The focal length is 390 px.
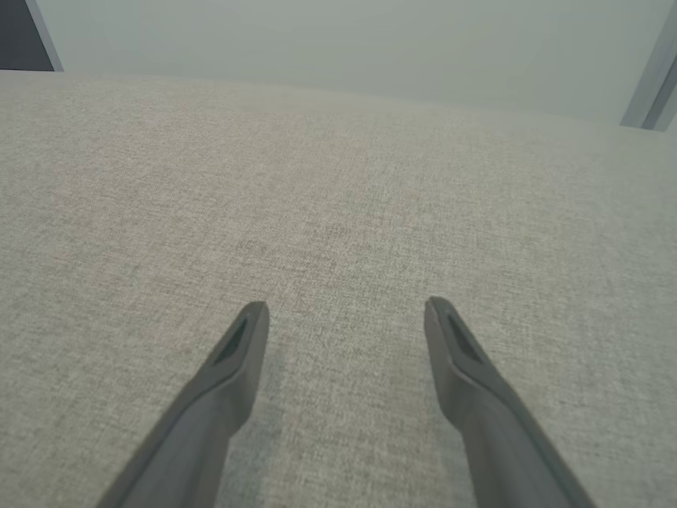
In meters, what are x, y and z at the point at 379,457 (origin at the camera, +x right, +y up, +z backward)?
(0.010, -0.048, -0.094)

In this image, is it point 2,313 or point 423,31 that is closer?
point 2,313

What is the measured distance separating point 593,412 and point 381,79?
0.547 meters

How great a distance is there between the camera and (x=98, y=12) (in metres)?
0.611

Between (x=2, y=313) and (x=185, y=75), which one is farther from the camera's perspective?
(x=185, y=75)

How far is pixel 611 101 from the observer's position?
50.2cm

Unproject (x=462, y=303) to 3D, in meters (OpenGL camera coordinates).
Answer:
(0.041, -0.016, -0.129)

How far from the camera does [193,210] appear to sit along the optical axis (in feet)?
0.546

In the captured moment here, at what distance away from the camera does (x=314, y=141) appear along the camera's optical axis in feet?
0.719

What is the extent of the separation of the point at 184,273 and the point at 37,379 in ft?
0.168

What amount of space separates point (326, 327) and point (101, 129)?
20.4 cm

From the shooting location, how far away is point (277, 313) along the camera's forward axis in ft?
0.411

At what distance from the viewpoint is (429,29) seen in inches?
19.78

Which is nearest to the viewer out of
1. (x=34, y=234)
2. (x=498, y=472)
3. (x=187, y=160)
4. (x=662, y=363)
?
(x=498, y=472)

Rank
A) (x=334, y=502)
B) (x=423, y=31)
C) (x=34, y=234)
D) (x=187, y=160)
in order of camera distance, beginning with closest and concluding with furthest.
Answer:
1. (x=334, y=502)
2. (x=34, y=234)
3. (x=187, y=160)
4. (x=423, y=31)

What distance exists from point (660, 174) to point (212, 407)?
0.815 feet

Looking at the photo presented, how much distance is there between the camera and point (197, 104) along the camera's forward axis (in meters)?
0.267

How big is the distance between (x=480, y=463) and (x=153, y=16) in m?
0.732

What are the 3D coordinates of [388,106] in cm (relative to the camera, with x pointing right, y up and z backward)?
(3.6, 10.6, -27.7)

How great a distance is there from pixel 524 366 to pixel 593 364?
2.1 cm

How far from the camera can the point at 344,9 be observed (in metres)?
0.514

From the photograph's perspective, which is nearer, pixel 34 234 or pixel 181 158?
pixel 34 234

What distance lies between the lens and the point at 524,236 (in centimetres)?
15.7
